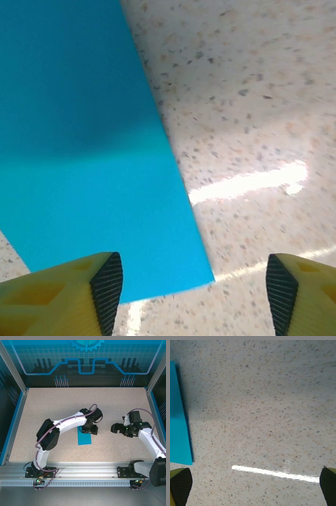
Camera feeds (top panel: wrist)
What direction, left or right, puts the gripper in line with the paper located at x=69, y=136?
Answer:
left
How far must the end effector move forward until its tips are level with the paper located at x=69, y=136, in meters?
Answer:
0.053 m
